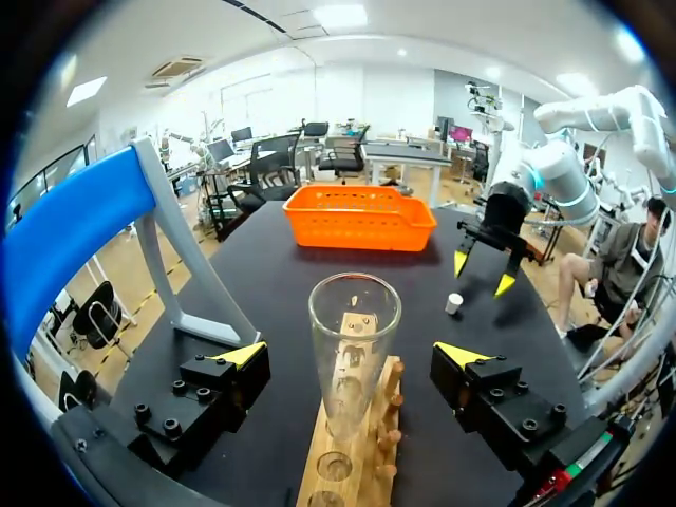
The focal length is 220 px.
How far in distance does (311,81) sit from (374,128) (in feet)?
6.080

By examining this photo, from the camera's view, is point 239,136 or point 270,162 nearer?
point 270,162

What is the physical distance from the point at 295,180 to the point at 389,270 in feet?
5.021

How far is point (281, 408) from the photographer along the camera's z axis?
20.5 cm

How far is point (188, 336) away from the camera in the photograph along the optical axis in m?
0.268

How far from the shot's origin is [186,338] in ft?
0.867

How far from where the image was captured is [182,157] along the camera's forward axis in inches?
124.99

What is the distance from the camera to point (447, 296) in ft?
1.124

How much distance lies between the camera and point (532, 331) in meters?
0.265

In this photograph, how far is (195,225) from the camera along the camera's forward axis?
7.805 ft

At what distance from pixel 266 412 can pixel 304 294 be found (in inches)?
7.70

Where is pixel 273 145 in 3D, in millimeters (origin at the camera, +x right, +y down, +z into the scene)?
(-514, -814, 1318)

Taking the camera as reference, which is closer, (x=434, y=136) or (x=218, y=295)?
(x=218, y=295)

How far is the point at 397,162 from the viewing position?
1.535m

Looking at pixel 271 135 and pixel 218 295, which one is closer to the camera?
pixel 218 295

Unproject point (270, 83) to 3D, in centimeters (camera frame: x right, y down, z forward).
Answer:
(-183.2, -427.0, 379.1)

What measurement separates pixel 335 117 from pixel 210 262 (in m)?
4.980

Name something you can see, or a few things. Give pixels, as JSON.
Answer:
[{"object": "wooden rack", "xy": [371, 465]}, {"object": "test tube", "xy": [355, 316]}]
